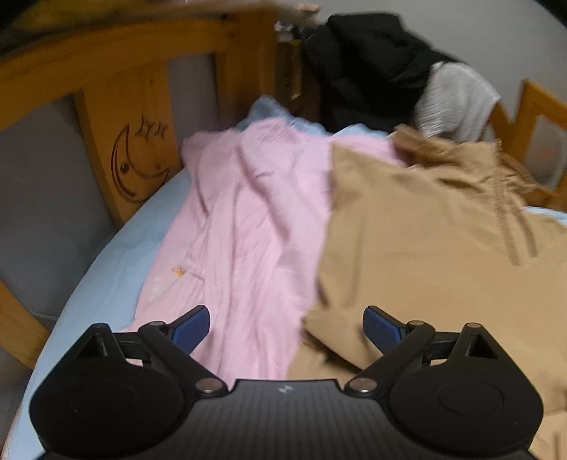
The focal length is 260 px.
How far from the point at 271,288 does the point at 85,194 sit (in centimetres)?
20.9

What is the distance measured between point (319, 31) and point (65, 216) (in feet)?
2.55

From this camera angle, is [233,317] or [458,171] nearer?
[233,317]

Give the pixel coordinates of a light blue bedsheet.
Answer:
[116, 255]

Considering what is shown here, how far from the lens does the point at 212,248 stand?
0.21 meters

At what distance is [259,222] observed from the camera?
243mm

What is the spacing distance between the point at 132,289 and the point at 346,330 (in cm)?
16.9

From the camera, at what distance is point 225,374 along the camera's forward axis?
14.5 centimetres

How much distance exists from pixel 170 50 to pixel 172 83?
5.0 cm

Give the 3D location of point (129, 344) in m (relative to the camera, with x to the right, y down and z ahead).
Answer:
(-0.059, 0.038, 0.079)

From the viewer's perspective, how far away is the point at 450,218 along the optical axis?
0.27 m

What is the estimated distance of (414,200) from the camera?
0.869 feet

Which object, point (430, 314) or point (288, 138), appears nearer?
point (430, 314)

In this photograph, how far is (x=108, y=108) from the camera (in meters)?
0.19

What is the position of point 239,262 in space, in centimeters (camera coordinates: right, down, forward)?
(-3.8, 1.7, 20.9)

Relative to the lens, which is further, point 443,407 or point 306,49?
point 306,49

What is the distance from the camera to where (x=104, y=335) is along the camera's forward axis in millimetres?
73

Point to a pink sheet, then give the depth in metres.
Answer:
[244,212], 0.252 metres

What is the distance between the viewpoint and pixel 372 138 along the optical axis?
0.39 m
